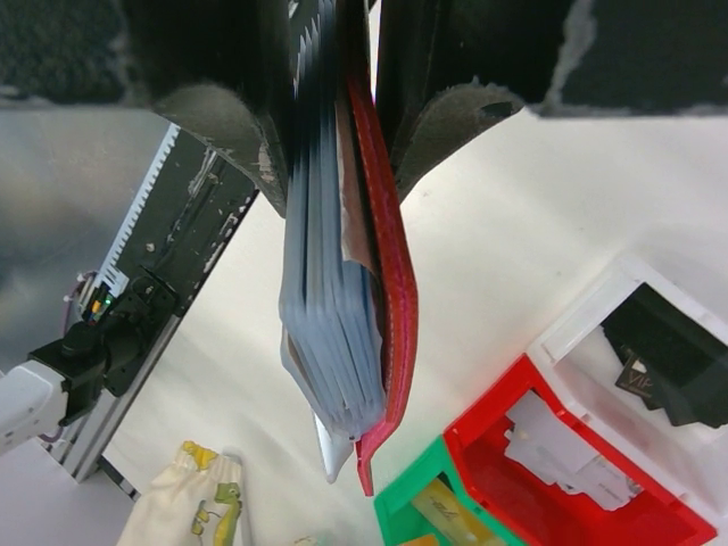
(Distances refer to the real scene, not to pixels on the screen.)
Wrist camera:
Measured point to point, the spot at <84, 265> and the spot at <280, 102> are 0.647 meters apart.
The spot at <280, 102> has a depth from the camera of 0.090 meters.
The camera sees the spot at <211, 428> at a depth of 0.627 meters.
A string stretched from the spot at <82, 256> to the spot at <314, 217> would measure 0.652 meters.
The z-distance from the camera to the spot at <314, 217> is 0.086 meters.
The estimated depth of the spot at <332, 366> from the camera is 0.088 meters.
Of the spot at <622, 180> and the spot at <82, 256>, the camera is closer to the spot at <622, 180>.
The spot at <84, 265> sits 0.629 meters from the camera.
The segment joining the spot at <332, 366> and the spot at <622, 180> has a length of 0.405 meters.
